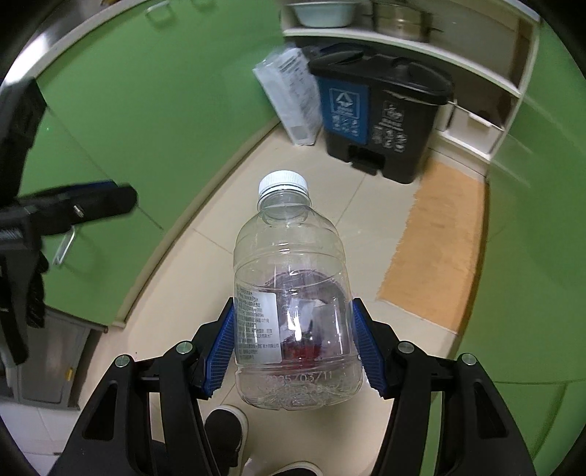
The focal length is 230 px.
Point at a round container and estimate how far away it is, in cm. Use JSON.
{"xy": [297, 359], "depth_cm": 8.3}
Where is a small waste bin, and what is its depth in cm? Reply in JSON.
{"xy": [381, 103], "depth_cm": 47.4}
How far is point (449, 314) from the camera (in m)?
0.492
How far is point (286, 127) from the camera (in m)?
0.784
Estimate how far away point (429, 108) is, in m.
0.409
